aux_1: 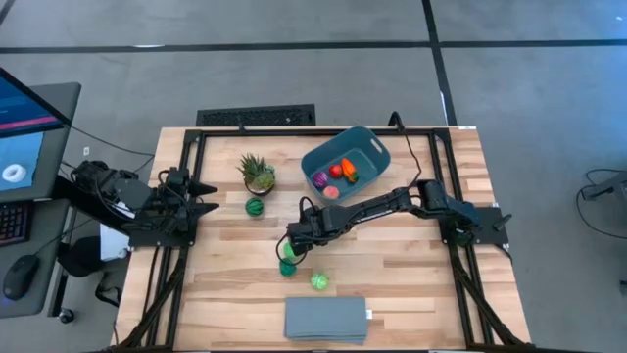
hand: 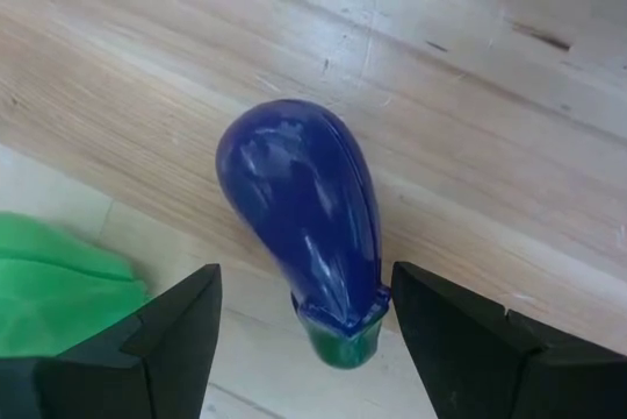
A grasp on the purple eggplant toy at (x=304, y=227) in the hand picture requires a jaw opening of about 1.1 inches.
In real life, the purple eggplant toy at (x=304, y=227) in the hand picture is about 2.4 inches long.
